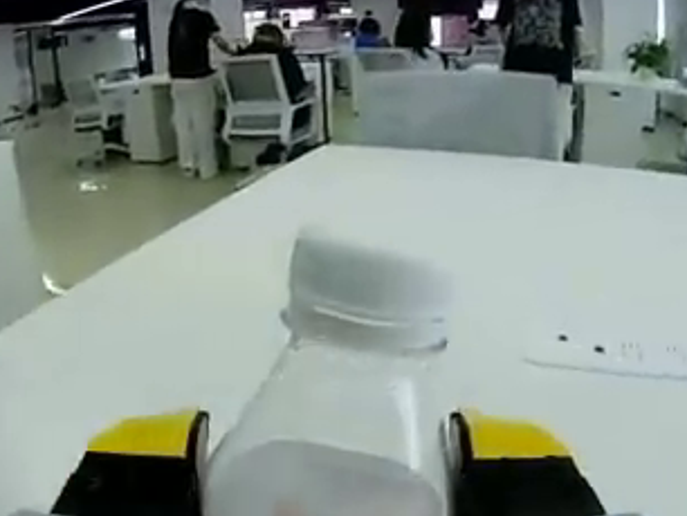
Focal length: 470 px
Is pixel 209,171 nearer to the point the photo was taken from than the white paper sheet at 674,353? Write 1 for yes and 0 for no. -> 0
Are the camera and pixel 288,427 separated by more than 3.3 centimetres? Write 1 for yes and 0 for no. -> 1
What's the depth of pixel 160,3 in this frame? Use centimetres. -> 443.2 centimetres.
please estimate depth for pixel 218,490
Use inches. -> 3.1 inches.
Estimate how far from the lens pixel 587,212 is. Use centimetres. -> 59.2 centimetres.
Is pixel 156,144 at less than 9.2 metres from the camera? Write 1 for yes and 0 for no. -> 1
